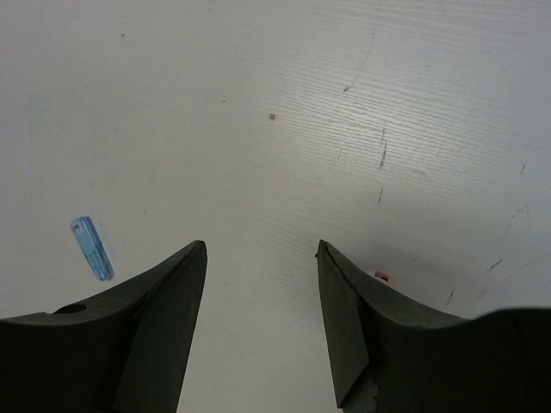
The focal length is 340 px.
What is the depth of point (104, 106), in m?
0.398
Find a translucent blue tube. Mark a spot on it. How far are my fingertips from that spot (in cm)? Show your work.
Where the fingertips would meet: at (261, 249), depth ≈ 14.9 cm
Translucent blue tube: at (83, 228), depth ≈ 41.5 cm
Forward = object depth - fingertip depth = 41.5 - 14.9 = 26.6 cm
Right of the fingertips ≈ -23.3 cm
Down from the fingertips ≈ 0.4 cm
Total distance = √(forward² + right² + down²) = √(26.6² + (-23.3)² + 0.4²) = 35.4 cm
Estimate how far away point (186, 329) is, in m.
0.118
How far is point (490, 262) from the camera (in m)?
0.275
